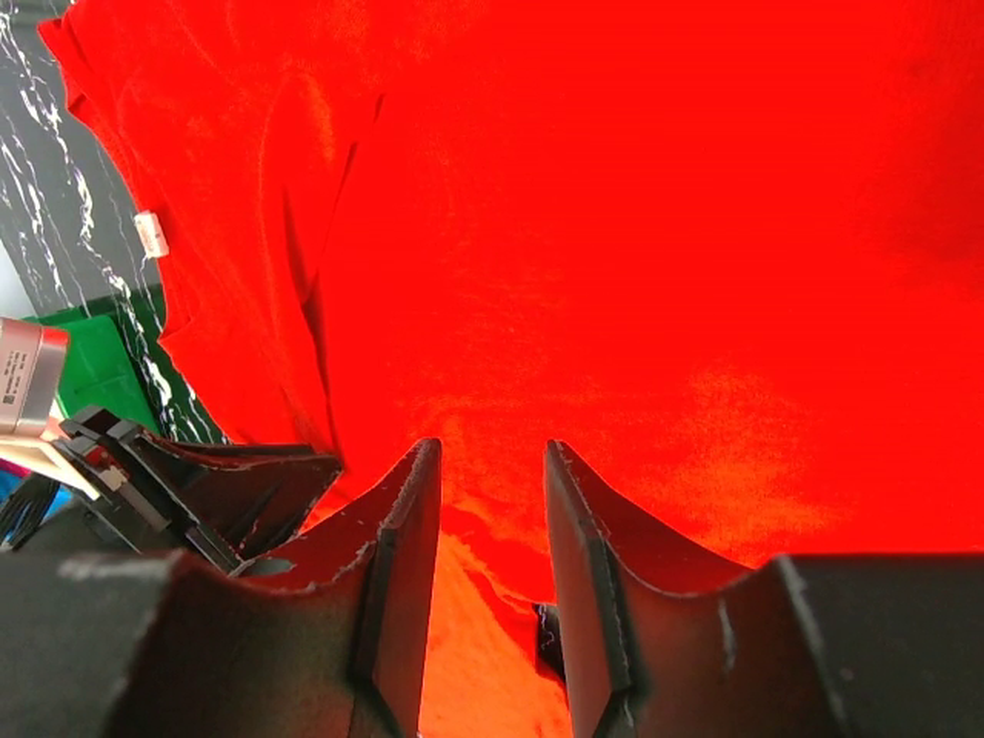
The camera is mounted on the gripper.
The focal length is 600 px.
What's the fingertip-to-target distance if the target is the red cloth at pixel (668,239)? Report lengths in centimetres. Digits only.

8.8

